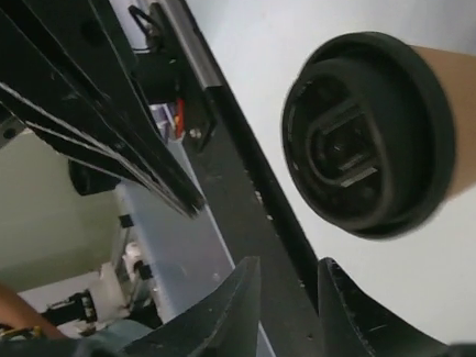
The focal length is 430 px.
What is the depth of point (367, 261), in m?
0.346
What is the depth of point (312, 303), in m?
0.424
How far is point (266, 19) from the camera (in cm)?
38.0
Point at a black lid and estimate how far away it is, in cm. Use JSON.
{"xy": [369, 121], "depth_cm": 16.0}
